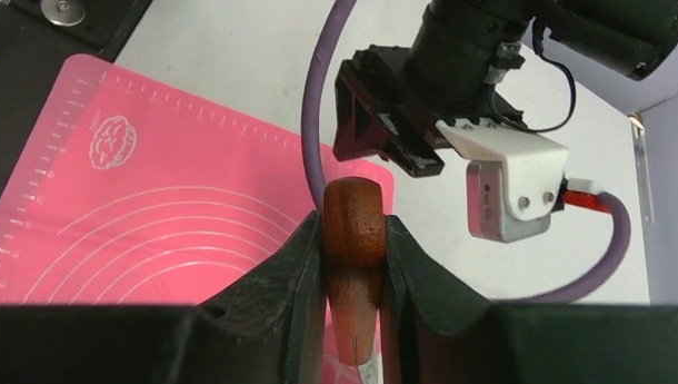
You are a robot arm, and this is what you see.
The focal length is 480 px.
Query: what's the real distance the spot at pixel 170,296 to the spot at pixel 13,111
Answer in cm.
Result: 16.8 cm
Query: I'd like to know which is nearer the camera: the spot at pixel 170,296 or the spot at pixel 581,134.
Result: the spot at pixel 170,296
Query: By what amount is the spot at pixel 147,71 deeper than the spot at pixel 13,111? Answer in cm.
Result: 5.7 cm
